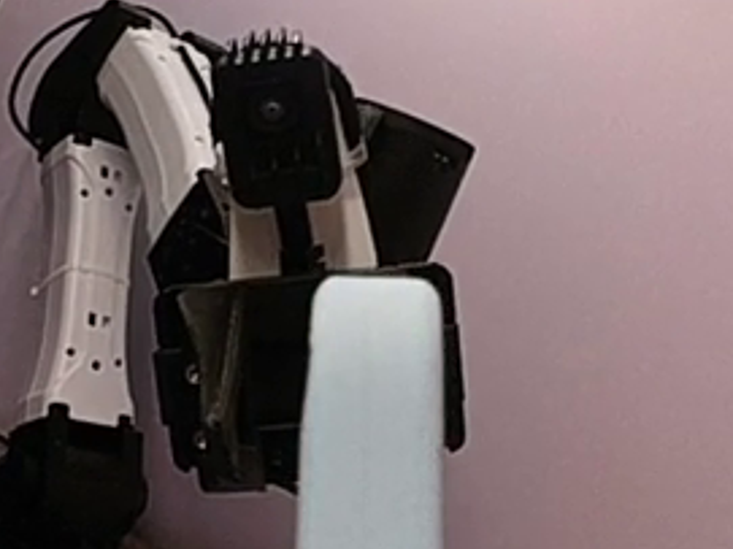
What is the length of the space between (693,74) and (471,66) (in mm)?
192

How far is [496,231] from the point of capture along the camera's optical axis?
0.757 m

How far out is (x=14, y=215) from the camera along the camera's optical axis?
0.740m

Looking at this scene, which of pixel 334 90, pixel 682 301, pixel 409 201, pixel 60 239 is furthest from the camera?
pixel 682 301

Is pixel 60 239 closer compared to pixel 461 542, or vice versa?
pixel 60 239

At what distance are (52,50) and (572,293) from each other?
477 mm

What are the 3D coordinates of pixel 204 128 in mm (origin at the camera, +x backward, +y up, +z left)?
(-500, 80, 89)

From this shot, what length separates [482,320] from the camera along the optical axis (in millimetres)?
770

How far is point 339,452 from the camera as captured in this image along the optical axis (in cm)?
7.3

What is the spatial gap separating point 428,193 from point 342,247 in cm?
6.5

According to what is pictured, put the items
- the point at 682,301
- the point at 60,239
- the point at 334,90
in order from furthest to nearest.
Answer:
1. the point at 682,301
2. the point at 60,239
3. the point at 334,90

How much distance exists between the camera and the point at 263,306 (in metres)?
0.295

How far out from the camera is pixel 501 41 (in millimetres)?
728

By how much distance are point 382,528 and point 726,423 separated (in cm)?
81.0

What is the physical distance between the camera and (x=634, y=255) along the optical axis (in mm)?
767

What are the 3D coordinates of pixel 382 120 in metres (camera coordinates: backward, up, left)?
(-0.360, 0.060, -0.006)

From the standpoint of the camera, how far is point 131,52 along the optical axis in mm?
564

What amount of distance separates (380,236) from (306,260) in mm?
57

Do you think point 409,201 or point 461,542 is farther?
point 461,542

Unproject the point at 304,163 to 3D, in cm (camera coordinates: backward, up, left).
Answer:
(-28.3, 3.4, 1.9)

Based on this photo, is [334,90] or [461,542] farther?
[461,542]

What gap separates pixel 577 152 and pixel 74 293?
0.418m

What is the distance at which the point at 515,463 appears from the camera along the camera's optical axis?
31.31 inches
